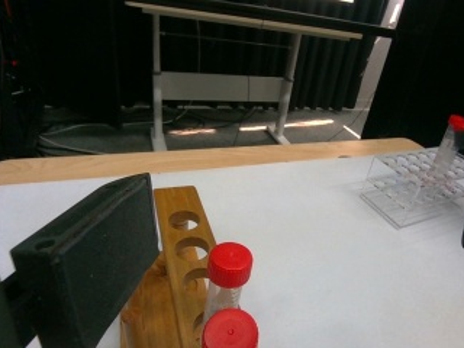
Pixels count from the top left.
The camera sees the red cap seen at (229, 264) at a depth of 0.143 m.
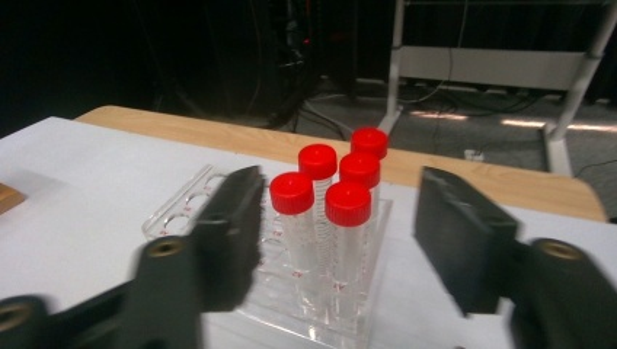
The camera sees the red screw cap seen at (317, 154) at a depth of 0.168 m.
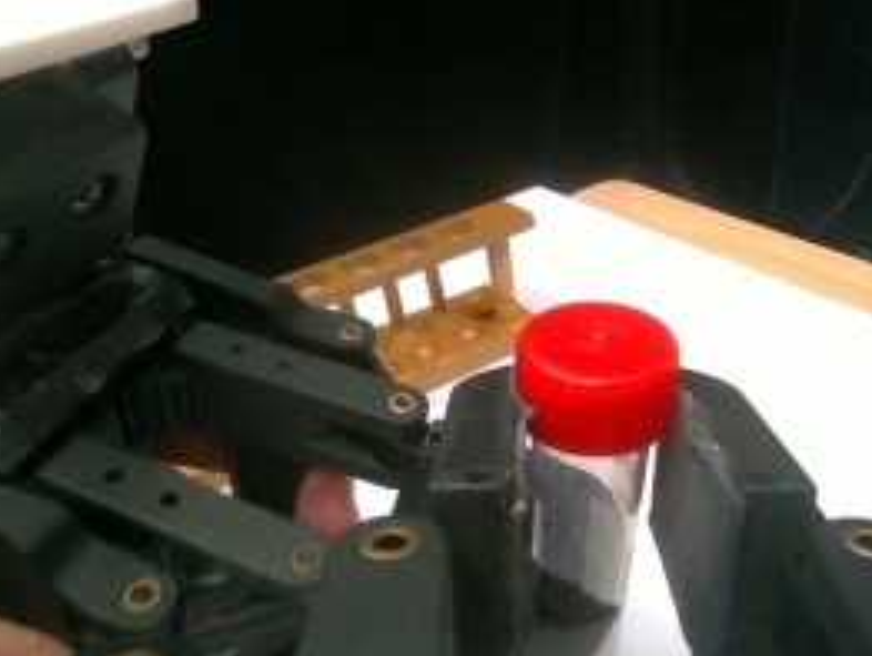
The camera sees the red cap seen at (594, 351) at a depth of 0.080 m.
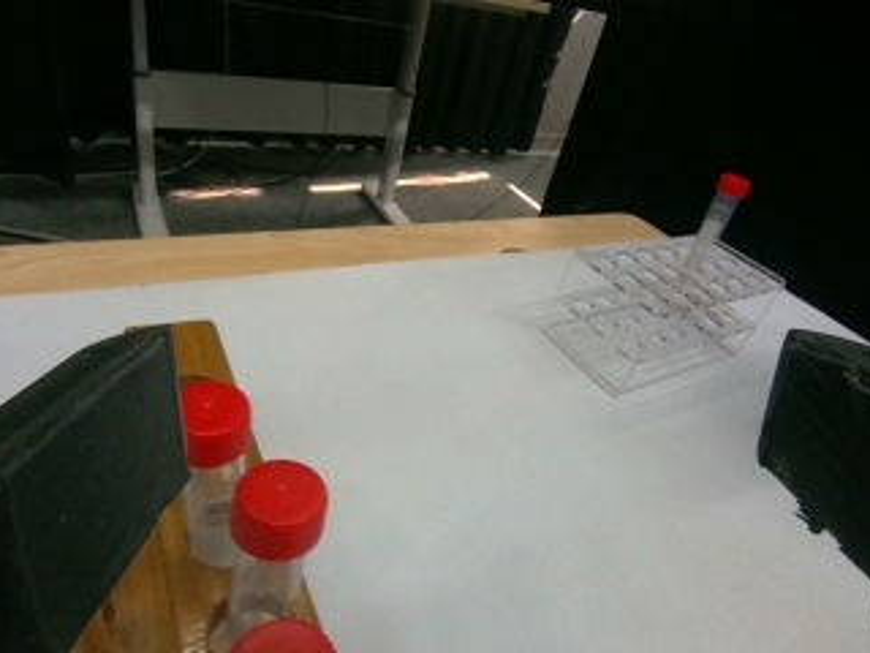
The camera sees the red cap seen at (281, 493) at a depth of 0.129 m.
